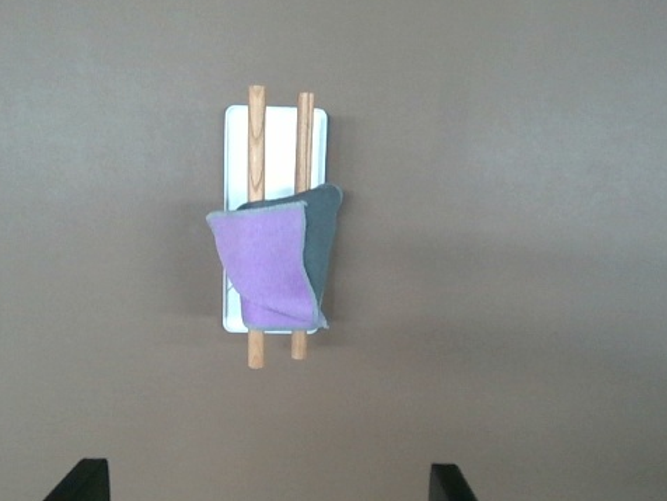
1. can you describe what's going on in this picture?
two wooden rods lie lengthwise across a white, rounded rectangular tray, sticking out past both ends. a purple cloth and a dark grey one are draped over the lower part of them. the rest of the view is mostly empty, with two dark gripper tips at the bottom edge.
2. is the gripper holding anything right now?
no, nothing
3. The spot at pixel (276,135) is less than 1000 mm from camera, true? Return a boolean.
True
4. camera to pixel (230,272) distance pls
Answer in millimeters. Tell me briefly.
The camera is separated from pixel (230,272) by 465 mm.
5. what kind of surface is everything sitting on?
it's a plain, smooth brownish-grey surface.
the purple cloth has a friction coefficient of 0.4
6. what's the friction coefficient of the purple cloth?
0.4
